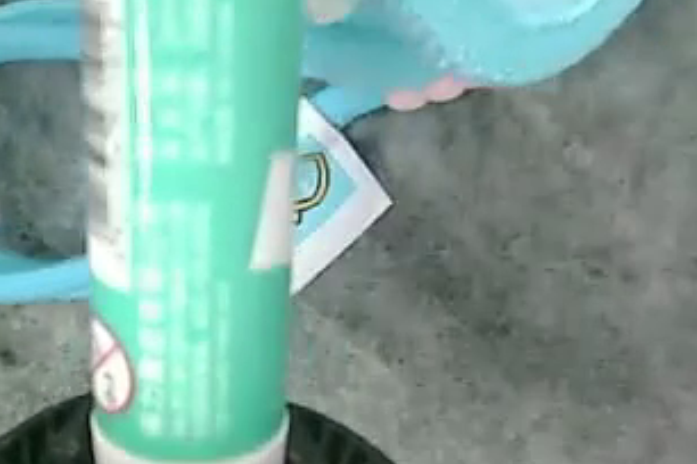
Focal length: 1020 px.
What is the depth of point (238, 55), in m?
0.091
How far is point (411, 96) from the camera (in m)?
0.167
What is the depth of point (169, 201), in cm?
9.6
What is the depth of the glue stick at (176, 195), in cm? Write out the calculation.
Actual size ≈ 2.0 cm
Endpoints: (92, 195), (292, 195)
Size in pixels = 292 - 92 = 200 px
Distance from the camera = focal length × actual size / size in pixels = 1020 × 2.0 / 200 = 10.2 cm
